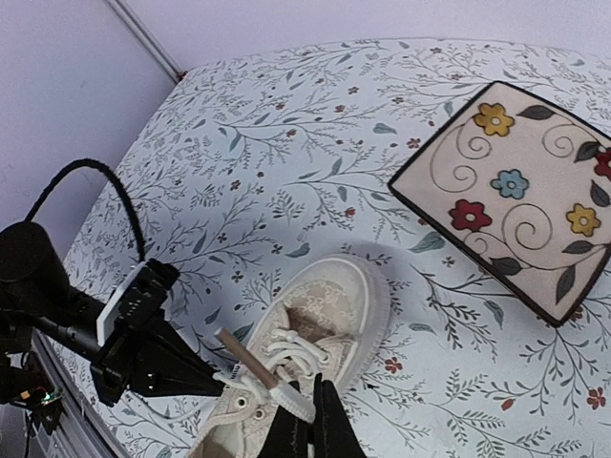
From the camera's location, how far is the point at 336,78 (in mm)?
461

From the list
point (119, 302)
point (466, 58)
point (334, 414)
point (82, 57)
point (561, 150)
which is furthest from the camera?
point (82, 57)

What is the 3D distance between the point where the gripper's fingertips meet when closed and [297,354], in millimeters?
141

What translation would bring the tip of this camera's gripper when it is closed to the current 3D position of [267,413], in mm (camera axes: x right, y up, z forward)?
(-29, -80, 111)

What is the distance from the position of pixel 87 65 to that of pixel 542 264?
2.880 ft

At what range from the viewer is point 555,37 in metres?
0.317

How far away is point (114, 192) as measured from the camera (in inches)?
22.93

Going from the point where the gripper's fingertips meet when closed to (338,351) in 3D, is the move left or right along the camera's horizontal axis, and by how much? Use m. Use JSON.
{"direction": "right", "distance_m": 0.021}

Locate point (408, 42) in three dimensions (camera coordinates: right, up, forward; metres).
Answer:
(0.161, 0.294, 0.444)

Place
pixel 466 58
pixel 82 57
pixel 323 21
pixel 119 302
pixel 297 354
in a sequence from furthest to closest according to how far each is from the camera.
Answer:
pixel 82 57 > pixel 323 21 > pixel 466 58 > pixel 297 354 > pixel 119 302

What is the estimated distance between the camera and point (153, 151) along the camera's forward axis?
58.9 centimetres

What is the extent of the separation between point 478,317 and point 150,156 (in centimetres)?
60.8

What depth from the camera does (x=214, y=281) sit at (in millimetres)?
366

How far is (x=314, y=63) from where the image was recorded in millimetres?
508

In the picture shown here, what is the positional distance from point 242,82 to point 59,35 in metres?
0.453

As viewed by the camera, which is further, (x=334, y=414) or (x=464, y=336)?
(x=464, y=336)

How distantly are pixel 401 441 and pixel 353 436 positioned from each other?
0.203 metres

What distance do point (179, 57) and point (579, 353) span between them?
928 mm

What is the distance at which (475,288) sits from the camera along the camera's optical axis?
249mm

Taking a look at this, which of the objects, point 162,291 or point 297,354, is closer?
point 162,291

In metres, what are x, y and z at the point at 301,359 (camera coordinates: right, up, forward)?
(-0.004, -0.096, 0.224)

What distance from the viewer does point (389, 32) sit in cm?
46.3

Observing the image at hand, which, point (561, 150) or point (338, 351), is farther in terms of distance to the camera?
point (561, 150)

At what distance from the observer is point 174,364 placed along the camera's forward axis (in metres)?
0.235

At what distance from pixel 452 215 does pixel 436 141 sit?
0.286ft

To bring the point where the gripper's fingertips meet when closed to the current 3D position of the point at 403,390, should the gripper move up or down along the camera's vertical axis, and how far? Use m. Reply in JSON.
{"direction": "down", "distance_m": 0.080}

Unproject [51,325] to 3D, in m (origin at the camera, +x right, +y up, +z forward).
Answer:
(-0.227, -0.087, 0.218)
